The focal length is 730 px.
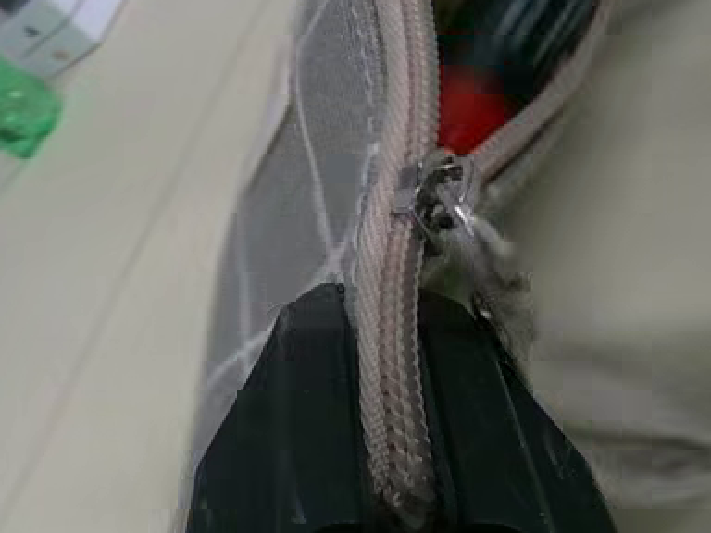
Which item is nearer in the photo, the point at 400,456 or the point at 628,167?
the point at 400,456

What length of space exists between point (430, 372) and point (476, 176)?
0.021 metres

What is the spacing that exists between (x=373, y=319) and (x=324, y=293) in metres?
0.014

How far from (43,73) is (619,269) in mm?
548

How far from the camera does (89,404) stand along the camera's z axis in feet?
0.830

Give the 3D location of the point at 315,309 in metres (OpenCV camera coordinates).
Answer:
(-0.004, 0.005, 0.079)

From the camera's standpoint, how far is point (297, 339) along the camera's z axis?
0.242ft

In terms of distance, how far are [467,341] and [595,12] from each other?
0.082m

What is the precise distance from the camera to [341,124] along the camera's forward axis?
0.376 feet

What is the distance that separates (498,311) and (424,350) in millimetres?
11

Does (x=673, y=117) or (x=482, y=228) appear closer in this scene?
(x=482, y=228)

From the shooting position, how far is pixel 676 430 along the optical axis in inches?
4.13

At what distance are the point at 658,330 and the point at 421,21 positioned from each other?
62 mm

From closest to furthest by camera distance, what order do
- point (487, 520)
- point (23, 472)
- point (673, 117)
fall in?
point (487, 520)
point (673, 117)
point (23, 472)

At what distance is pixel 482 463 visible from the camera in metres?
0.063

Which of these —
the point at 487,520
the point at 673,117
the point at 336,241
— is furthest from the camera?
the point at 673,117

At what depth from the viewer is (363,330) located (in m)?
0.071

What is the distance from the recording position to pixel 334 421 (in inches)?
2.56

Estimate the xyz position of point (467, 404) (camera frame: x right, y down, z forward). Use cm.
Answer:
(1.0, 1.3, 6.8)

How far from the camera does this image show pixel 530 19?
0.390ft

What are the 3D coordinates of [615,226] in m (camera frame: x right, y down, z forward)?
(0.046, -0.007, 0.135)

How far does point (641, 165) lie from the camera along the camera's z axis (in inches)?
5.42

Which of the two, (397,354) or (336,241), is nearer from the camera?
(397,354)
